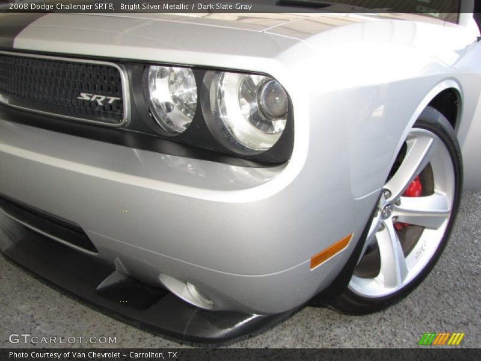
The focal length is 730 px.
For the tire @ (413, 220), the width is 0.23m.
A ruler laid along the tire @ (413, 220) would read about 0.63m.
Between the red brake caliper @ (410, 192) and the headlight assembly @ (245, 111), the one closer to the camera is the headlight assembly.
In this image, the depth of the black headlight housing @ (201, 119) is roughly 1.73m.
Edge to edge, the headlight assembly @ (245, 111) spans 0.19m.
